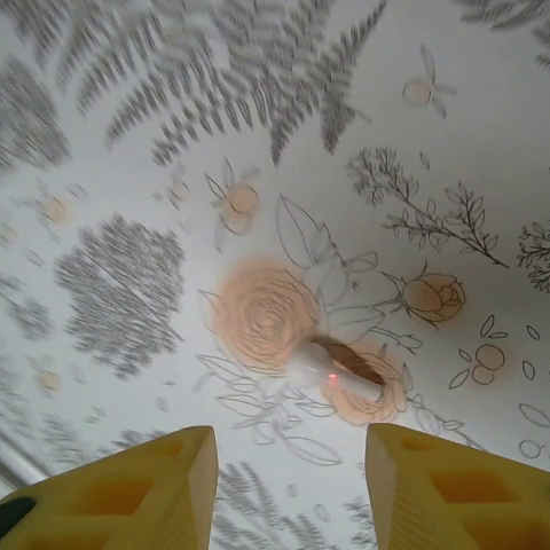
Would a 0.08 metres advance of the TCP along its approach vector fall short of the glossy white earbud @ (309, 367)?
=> No.
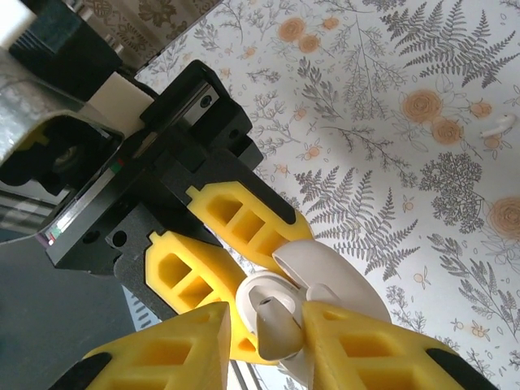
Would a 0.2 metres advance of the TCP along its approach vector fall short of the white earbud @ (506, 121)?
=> Yes.
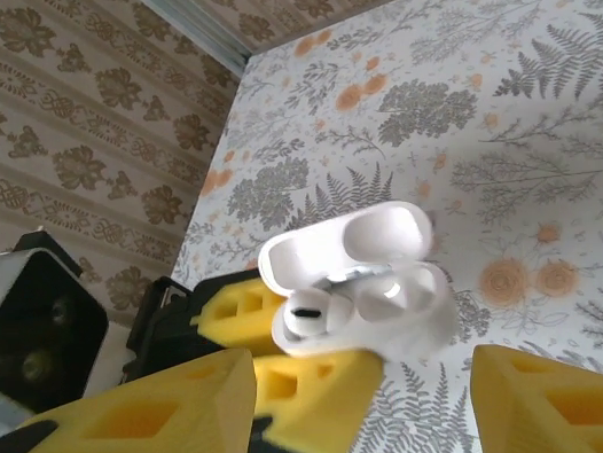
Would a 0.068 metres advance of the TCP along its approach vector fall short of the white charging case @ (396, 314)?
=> No.
